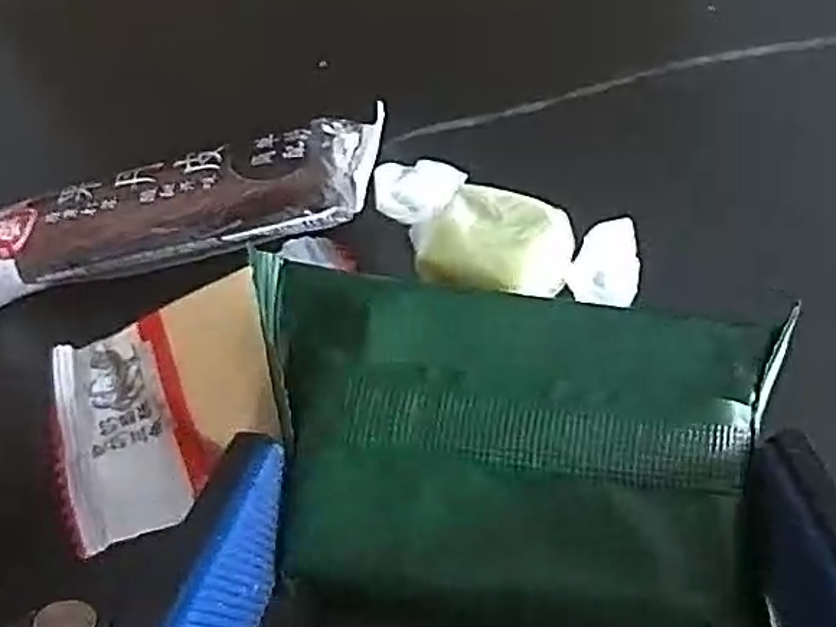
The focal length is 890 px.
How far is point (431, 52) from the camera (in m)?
0.191
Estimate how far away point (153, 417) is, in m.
0.136
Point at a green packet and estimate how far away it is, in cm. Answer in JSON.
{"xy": [502, 464], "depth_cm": 11.7}
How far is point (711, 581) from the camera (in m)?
0.109
